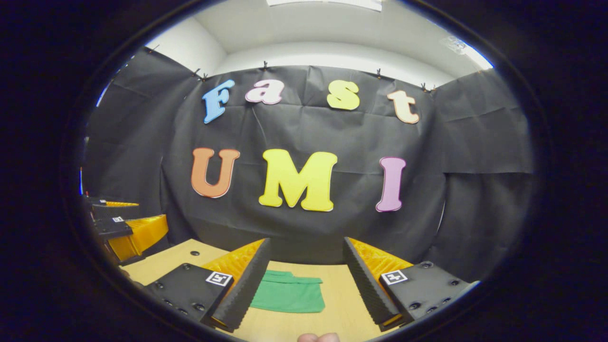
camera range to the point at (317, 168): 28 inches.
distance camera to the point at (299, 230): 27 inches.
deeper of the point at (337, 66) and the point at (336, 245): The point at (337, 66).
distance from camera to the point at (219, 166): 28 inches.
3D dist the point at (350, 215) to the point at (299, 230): 10 inches.
